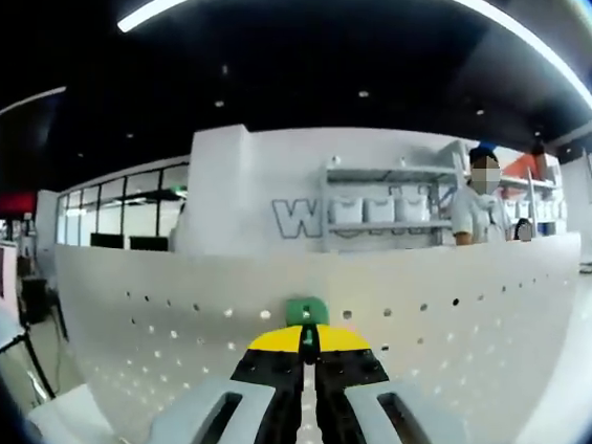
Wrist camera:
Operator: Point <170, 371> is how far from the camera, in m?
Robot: 0.137m
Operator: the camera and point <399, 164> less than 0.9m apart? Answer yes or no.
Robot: no
